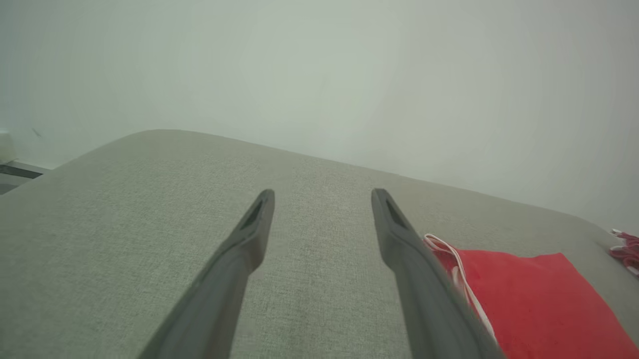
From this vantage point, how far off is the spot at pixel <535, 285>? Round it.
0.24 m
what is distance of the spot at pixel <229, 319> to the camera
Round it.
0.07 m
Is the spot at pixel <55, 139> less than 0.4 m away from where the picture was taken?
no
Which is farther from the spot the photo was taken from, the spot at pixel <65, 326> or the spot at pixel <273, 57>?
the spot at pixel <273, 57>
